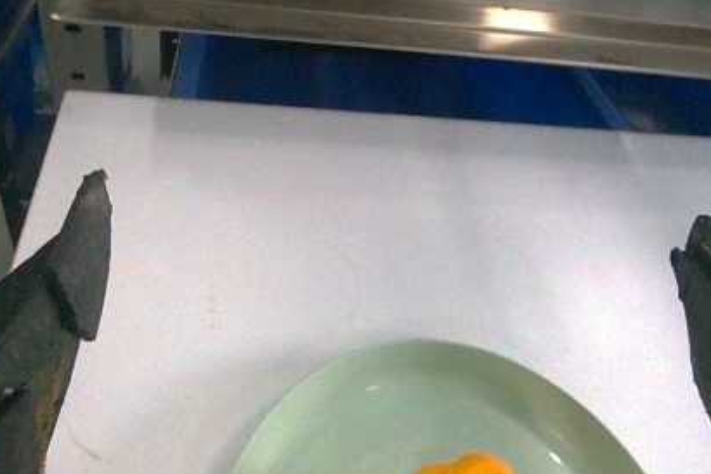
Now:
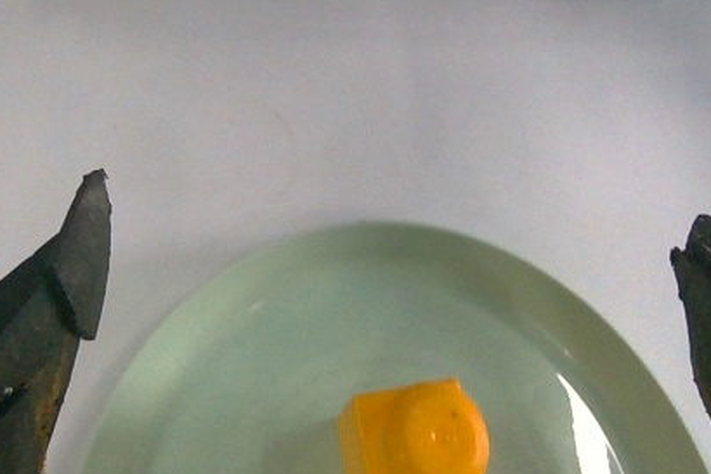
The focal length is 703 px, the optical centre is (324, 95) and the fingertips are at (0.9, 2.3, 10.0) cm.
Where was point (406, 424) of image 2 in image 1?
out of view
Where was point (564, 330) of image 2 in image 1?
[573, 435]
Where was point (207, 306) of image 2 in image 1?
[300, 402]
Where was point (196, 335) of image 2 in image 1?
[292, 426]
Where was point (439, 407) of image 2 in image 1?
[486, 470]
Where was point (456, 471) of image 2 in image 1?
out of view
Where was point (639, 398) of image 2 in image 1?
out of view
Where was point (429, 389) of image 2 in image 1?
[477, 459]
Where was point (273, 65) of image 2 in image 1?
[338, 213]
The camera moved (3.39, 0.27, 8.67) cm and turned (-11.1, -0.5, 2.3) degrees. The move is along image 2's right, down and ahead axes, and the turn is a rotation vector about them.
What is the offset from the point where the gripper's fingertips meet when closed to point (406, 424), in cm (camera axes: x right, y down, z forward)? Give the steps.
Match in image 1: out of view, so can't triangulate
Estimated depth ≈ 16.4 cm
Right of the camera = (x − centre x) × depth ÷ focal length = (406 − 324) × 16.4 ÷ 703 = 1.9 cm
Down from the camera = (y − centre y) × depth ÷ focal length = (424 − 95) × 16.4 ÷ 703 = 7.7 cm
From the fingertips = (right, down, depth) − fingertips = (1.9, 7.7, 16.4) − (0.9, 2.3, 10.0) = (1.0, 5.4, 6.4) cm
Between the fingers? no
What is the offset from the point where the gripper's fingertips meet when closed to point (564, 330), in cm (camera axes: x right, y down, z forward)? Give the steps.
Match in image 1: (573, 435)
Lens distortion: small
With the camera's turn undone = (573, 435) rotated by (11.1, 0.5, -2.3) degrees = (573, 271)
Parallax in y = 271 − 330 = -59 px
Pixels from centre = 271 − 95 = 176 px
Depth = (focal length × move down − pixels from centre × move ahead) ÷ parallax = (703 × 0.27 − 176 × 8.67) ÷ (-59) = (189.81 − 1525.92) ÷ (-59) = -1336.11 ÷ (-59) = 22.6 cm
Right of the camera = (x − centre x) × depth ÷ focal length = (564 − 324) × 22.6 ÷ 703 = 7.7 cm
Down from the camera = (y − centre y) × depth ÷ focal length = (330 − 95) × 22.6 ÷ 703 = 7.6 cm
From the fingertips = (right, down, depth) − fingertips = (7.7, 7.6, 22.6) − (0.9, 2.3, 10.0) = (6.8, 5.3, 12.6) cm
Between the fingers? no
